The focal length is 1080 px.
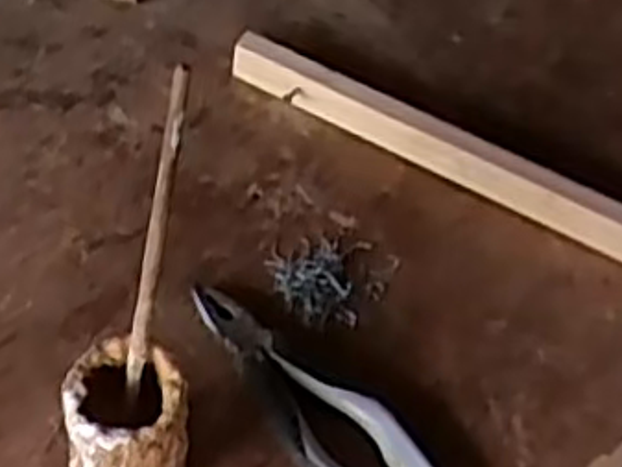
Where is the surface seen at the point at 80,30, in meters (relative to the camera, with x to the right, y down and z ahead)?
(-0.174, -0.154, 0.800)

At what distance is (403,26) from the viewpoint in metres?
0.83

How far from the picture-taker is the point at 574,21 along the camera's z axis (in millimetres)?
844

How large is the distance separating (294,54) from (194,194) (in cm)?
12.1

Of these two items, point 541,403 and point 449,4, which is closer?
point 541,403

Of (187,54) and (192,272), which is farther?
(187,54)

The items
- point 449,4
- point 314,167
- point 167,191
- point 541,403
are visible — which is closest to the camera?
point 167,191

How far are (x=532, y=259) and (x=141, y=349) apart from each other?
0.981ft

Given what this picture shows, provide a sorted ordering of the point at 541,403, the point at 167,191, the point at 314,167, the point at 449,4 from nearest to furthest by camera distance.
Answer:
the point at 167,191, the point at 541,403, the point at 314,167, the point at 449,4

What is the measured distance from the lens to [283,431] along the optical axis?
2.058 ft

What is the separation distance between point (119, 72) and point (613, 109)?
35.3cm

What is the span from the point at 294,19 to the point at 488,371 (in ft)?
1.02

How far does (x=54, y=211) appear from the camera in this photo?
0.71 m

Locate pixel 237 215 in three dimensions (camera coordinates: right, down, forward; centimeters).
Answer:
(-5.0, -1.2, 72.8)

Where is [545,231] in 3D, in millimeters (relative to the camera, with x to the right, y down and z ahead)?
(152, -1, 742)

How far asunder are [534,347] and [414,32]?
0.865 feet

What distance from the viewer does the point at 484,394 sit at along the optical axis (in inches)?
26.33

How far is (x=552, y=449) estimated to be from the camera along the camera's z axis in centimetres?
65.6

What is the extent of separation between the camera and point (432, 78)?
811mm

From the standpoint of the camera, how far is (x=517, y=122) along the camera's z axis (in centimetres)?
78.8

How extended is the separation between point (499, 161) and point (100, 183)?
0.871 feet

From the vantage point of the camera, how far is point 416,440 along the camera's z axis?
63.8 cm
